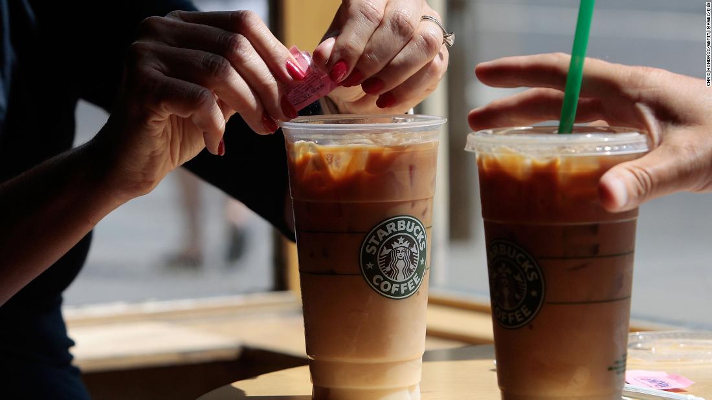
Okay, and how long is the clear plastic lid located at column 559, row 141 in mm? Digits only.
96
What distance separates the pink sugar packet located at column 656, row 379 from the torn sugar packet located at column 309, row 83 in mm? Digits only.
283
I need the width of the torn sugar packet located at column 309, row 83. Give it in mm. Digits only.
32
